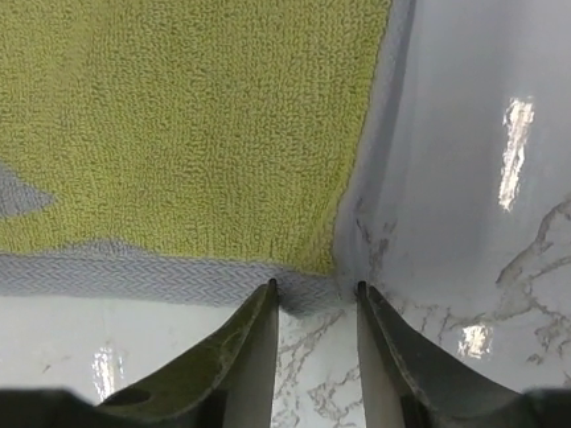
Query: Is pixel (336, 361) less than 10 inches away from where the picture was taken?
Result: Yes.
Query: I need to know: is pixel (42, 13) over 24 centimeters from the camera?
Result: No.
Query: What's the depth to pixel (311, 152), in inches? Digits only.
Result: 5.5
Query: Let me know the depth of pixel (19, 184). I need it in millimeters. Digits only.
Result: 168
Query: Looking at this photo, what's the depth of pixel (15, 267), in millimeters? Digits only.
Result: 178
